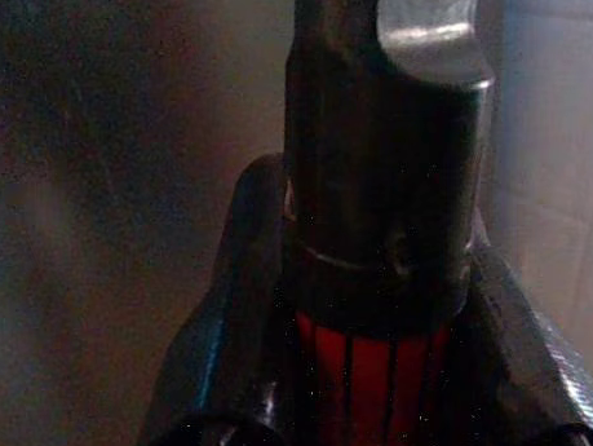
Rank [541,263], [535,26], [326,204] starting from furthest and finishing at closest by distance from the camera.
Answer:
[541,263] > [535,26] > [326,204]

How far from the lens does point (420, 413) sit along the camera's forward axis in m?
0.066

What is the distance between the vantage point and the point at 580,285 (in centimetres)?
64.4

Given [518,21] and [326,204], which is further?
[518,21]

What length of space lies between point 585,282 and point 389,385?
0.673 m

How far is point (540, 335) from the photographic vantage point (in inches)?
2.31

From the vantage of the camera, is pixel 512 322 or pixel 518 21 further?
pixel 518 21

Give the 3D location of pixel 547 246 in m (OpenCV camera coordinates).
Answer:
(0.321, 0.030, 0.660)

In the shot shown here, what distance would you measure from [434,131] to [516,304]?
0.025 meters

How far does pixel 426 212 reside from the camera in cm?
5.5

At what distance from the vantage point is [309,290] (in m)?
0.061

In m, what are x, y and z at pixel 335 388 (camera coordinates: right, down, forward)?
(0.005, 0.020, 0.065)

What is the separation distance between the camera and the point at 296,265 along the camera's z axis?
0.061m

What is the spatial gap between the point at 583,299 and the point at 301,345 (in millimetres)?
696

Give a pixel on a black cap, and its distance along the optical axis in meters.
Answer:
(380, 140), 0.053 meters

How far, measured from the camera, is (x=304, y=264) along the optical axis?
0.198 feet

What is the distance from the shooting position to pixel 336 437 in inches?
2.72
